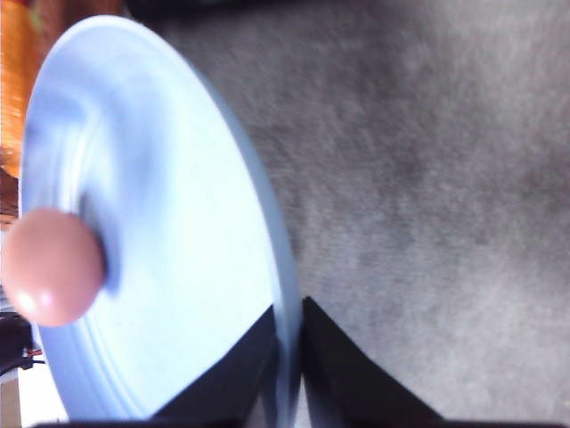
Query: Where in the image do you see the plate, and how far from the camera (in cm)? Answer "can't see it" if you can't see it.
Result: (178, 267), 16.3 cm
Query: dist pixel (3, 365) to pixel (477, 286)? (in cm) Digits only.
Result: 51.0
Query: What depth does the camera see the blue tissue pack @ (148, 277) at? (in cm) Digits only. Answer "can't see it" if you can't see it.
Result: can't see it
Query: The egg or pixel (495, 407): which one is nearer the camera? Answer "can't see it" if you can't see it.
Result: pixel (495, 407)
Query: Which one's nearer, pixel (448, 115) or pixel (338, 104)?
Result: pixel (448, 115)
